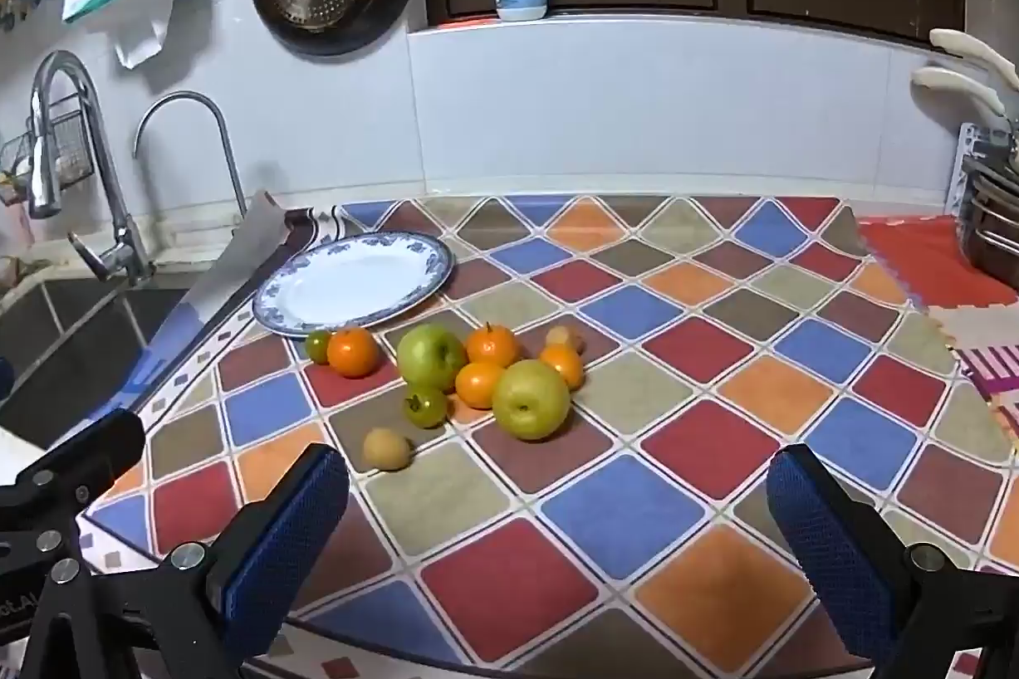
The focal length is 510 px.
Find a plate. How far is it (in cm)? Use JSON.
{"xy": [363, 280], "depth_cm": 52.1}
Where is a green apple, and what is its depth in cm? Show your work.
Position in the image: (533, 399)
Edges: (503, 373), (558, 428)
Size in the image = √((558 - 503)² + (428 - 373)²) = 78 px
Real size ≈ 4.7 cm
Depth = focal length × real size / size in the image = 510 × 4.7 / 78 = 30.7 cm
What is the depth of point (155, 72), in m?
0.546
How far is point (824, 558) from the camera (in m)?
0.076
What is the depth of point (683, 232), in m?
0.576
